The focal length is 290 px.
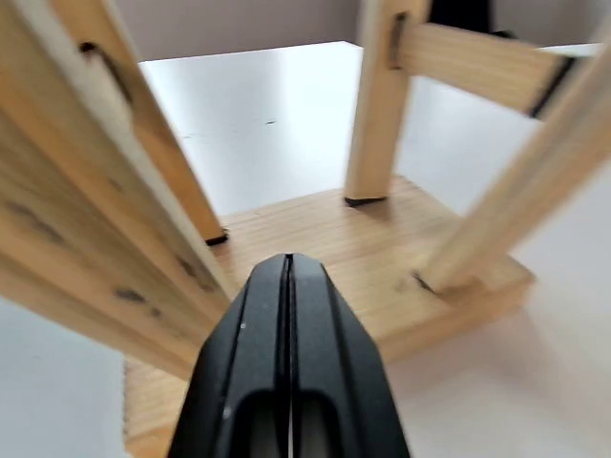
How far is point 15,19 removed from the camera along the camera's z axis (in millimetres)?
52

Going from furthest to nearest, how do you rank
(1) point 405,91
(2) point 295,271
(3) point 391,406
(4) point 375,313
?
(1) point 405,91 > (4) point 375,313 > (2) point 295,271 > (3) point 391,406

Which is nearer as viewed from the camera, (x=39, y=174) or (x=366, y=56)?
(x=39, y=174)

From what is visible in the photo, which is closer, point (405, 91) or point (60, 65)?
point (60, 65)

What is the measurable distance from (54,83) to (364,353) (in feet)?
0.288

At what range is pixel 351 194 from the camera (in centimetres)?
24.7

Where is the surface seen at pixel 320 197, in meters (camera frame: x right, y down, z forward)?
(0.021, -0.043, 0.260)

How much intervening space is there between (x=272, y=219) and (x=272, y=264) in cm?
15.4

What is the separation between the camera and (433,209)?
9.65 inches

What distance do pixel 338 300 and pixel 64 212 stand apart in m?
0.071

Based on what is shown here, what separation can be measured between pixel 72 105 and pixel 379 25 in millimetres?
185

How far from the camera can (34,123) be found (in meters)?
0.062

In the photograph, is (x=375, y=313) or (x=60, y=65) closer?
(x=60, y=65)

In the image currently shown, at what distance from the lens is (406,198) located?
25.5 cm

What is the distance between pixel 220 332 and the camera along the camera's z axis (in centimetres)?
6.5

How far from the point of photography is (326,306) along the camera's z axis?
69 mm

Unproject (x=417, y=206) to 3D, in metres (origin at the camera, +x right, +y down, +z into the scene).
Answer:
(0.103, -0.033, 0.247)

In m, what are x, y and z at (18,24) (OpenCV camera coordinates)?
(-0.054, -0.043, 0.053)

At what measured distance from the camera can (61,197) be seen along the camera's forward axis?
7.1 cm

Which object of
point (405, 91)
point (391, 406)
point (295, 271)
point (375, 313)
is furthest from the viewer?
point (405, 91)

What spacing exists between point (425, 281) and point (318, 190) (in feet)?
0.478

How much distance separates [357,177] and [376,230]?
4.9 centimetres

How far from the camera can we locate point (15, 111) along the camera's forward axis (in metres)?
0.059
